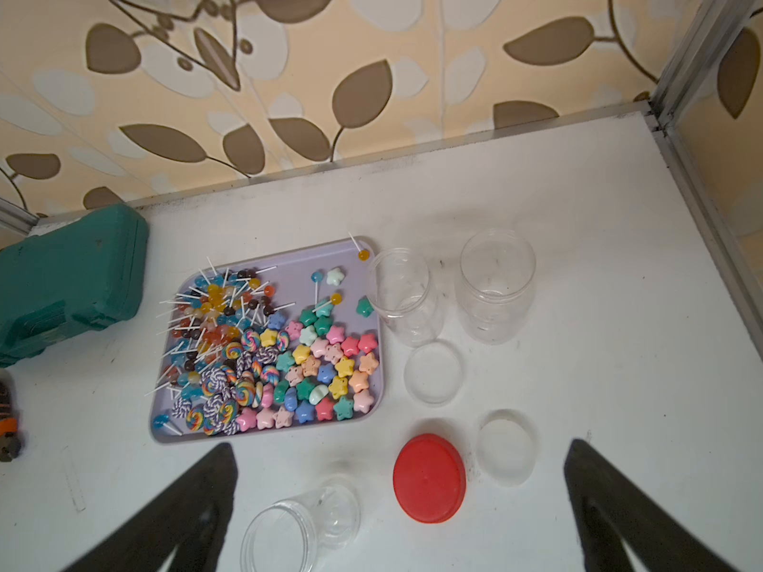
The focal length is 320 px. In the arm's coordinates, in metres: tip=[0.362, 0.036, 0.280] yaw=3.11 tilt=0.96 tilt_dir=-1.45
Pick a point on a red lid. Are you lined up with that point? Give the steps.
Red lid: pixel (428, 477)
Spot straight below the gripper: (447, 460)
Gap right in the picture ≈ -0.018 m
Gap up in the picture ≈ -0.014 m
Picture right, in the arm's axes = (cos(yaw), sin(yaw)) = (cos(3.11), sin(3.11)) = (-1.000, 0.032)
Picture up, in the arm's axes = (-sin(yaw), cos(yaw)) = (-0.032, -1.000)
Move = gap right · picture right + gap up · picture up = -0.018 · (-1.000, 0.032) + (-0.014) · (-0.032, -1.000) = (0.018, 0.013) m
Goal = tip + move = (0.362, 0.036) + (0.018, 0.013) = (0.380, 0.049) m
Distance to move = √(0.018² + 0.013²) = 0.022 m
Lined up (within 0.02 m)? 0.022 ≥ 0.02, so no
